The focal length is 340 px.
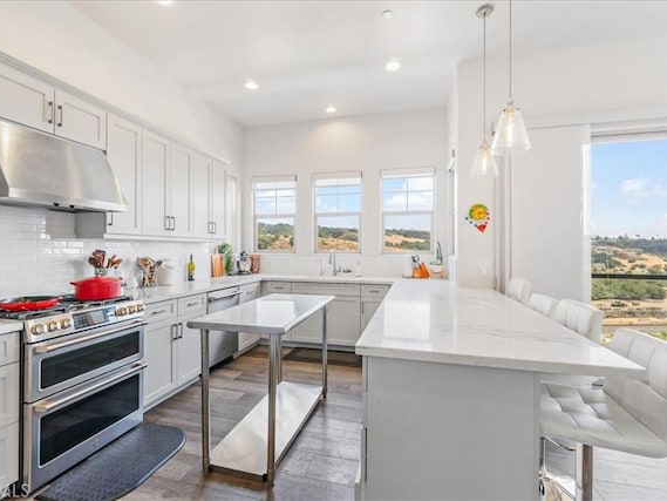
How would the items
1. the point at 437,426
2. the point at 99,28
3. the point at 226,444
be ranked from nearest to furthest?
the point at 437,426 < the point at 226,444 < the point at 99,28

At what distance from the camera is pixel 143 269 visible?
10.9 ft

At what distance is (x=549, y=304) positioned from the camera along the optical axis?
2252 millimetres

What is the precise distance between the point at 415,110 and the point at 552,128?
1806mm

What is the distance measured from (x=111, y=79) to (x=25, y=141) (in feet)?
4.13

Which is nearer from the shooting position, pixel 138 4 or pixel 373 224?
pixel 138 4

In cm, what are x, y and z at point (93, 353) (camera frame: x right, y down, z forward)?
(-148, 63, 209)

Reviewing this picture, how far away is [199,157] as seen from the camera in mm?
3775

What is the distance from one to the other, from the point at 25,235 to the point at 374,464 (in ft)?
8.76

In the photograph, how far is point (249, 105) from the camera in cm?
439

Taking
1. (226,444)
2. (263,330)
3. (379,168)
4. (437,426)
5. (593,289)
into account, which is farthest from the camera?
(379,168)

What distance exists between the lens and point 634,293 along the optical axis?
3.32 m

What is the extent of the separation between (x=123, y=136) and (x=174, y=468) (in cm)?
248

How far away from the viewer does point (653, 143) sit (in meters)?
3.22

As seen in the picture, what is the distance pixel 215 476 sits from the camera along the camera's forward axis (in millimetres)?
1955

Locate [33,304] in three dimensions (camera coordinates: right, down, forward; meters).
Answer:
(-1.69, 0.30, 1.90)

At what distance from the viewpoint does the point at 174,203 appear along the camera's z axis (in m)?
3.36

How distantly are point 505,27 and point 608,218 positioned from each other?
6.65 feet

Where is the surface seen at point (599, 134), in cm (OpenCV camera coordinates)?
(249, -109, 326)

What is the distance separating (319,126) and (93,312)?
3759 mm

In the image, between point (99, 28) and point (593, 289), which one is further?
point (593, 289)

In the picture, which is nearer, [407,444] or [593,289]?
[407,444]

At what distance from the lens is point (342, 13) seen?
264 centimetres
